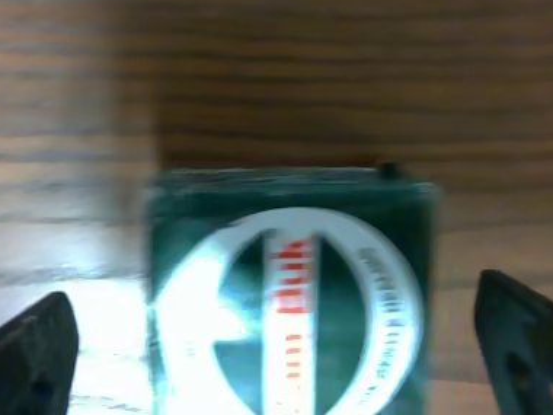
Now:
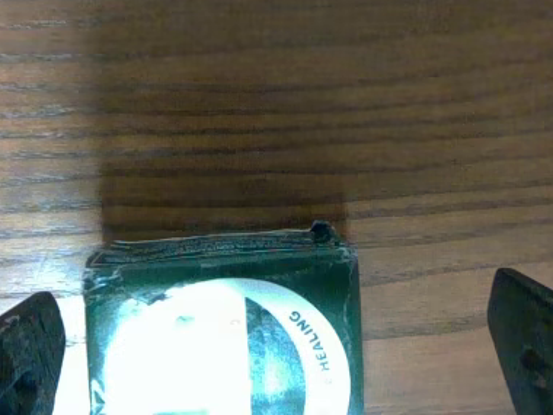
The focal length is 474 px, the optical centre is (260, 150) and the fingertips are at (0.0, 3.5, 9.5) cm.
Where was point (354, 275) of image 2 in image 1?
[431, 211]
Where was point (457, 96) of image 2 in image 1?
[546, 36]
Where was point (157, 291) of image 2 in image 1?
[223, 217]
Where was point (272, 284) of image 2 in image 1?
[345, 214]
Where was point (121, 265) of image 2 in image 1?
[184, 189]
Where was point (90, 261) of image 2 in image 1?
[151, 184]
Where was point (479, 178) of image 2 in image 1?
out of view
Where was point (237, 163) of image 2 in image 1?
[301, 95]
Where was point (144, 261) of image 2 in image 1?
[209, 186]
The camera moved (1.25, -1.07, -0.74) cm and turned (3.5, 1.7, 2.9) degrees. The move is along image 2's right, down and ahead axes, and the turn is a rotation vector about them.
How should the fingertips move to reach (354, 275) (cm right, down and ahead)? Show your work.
In image 1: (431, 211)
Lens distortion: small
With the camera's turn undone = (431, 211) rotated by (-3.5, -1.7, -2.9) degrees = (420, 231)
Shift in x = 420 - 354 = 66 px
Pixels from centre = 420 - 260 = 160 px
Depth = (focal length × move right - pixels from centre × move ahead) / shift = (474 × 1.25 - 160 × (-0.74)) / 66 = (592.5 - (-118.4)) / 66 = 710.9 / 66 = 10.8 cm
Right of the camera = (x - centre x) × depth / focal length = (354 - 260) × 10.8 / 474 = 2.1 cm
Down from the camera = (y - centre y) × depth / focal length = (275 - 150) × 10.8 / 474 = 2.8 cm
From the fingertips = (right, down, depth) - fingertips = (2.1, 2.8, 10.8) - (0.0, 3.5, 9.5) = (2.1, -0.7, 1.3) cm
Would the fingertips close on that exact spot? maybe
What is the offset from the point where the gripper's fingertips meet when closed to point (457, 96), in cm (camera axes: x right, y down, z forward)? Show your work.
In image 1: (546, 36)
Lens distortion: small
With the camera's turn undone = (546, 36) rotated by (-3.5, -1.7, -2.9) degrees = (518, 54)
Shift in x = 518 - 457 = 61 px
Pixels from centre = 518 - 260 = 258 px
Depth = (focal length × move right - pixels from centre × move ahead) / shift = (474 × 1.25 - 258 × (-0.74)) / 61 = (592.5 - (-190.92)) / 61 = 783.42 / 61 = 12.8 cm
Right of the camera = (x - centre x) × depth / focal length = (457 - 260) × 12.8 / 474 = 5.3 cm
Down from the camera = (y - centre y) × depth / focal length = (96 - 150) × 12.8 / 474 = -1.5 cm
From the fingertips = (right, down, depth) - fingertips = (5.3, -1.5, 12.8) - (0.0, 3.5, 9.5) = (5.3, -5.0, 3.3) cm
Would the fingertips close on that exact spot? no
